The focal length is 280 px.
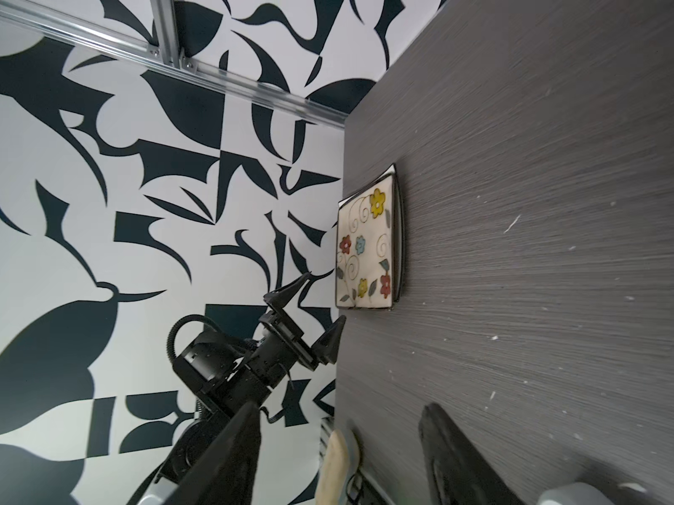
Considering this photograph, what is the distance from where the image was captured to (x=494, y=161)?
0.33 metres

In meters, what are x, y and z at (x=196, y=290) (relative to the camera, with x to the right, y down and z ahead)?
(-0.301, 0.076, 0.611)

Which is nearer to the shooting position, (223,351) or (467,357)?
(467,357)

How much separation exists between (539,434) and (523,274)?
0.458ft

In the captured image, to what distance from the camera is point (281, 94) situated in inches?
27.61

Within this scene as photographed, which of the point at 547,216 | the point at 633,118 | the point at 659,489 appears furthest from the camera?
the point at 547,216

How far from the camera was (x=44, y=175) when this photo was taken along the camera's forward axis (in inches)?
20.65

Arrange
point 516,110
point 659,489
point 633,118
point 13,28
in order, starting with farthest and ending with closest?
point 13,28 → point 516,110 → point 633,118 → point 659,489

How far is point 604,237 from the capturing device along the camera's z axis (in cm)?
22.7

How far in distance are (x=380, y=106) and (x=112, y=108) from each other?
535mm

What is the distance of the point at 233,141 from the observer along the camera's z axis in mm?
672

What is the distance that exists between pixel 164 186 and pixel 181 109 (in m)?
0.17

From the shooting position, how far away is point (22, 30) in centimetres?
53.2

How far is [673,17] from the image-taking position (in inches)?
8.04

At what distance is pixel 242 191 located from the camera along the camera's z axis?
0.67 m

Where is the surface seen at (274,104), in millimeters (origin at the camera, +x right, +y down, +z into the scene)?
(-156, -342, 710)

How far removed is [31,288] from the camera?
0.50m

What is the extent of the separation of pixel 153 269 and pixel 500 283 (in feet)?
2.02

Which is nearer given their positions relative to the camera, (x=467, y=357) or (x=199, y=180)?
(x=467, y=357)

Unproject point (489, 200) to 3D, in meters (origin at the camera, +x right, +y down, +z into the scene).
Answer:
(0.178, -0.057, 0.327)

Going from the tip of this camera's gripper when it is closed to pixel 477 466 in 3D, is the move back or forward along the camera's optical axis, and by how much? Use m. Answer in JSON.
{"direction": "back", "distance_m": 0.032}

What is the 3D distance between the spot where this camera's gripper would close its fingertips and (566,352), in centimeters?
25.2

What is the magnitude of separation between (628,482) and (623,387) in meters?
0.06

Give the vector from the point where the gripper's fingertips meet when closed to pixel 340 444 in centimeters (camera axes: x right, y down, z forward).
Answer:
(0.5, 28.4, 43.0)

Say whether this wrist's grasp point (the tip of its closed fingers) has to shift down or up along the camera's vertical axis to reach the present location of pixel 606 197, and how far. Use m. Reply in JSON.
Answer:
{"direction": "up", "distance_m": 0.094}

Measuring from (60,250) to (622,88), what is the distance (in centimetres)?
80.1

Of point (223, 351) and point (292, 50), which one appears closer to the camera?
point (223, 351)
